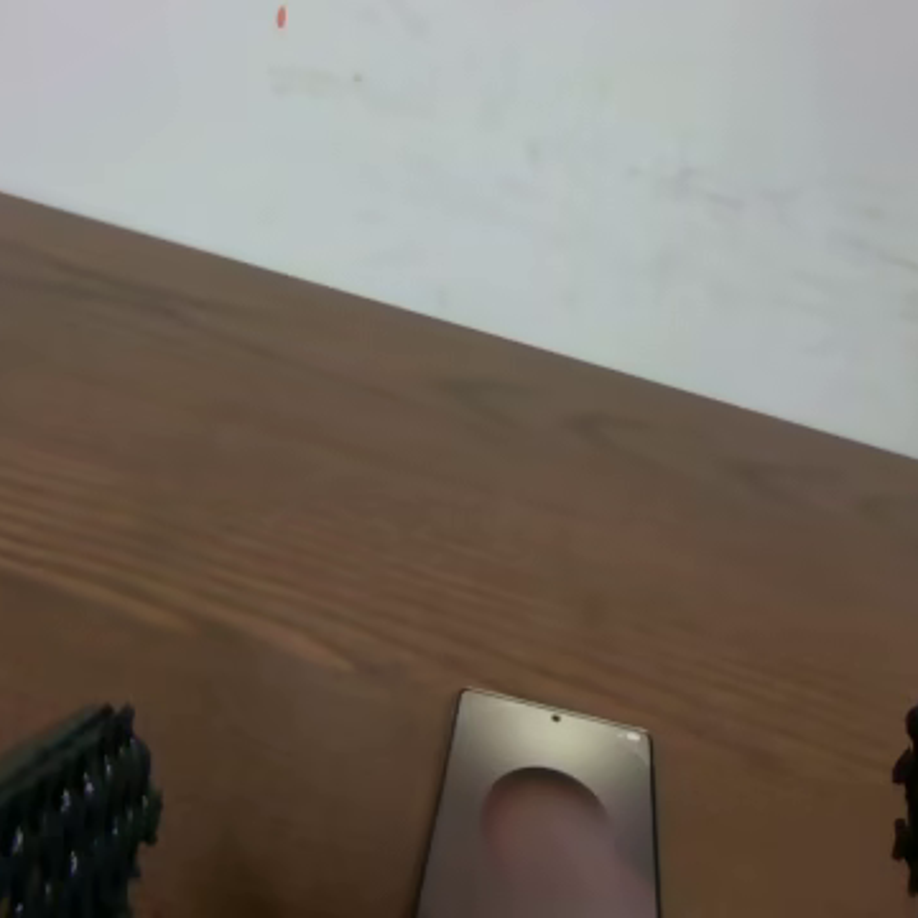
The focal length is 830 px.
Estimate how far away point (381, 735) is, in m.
0.29
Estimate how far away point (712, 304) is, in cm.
59.5
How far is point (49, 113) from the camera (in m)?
0.54
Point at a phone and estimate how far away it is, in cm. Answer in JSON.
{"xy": [541, 852], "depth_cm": 27.3}
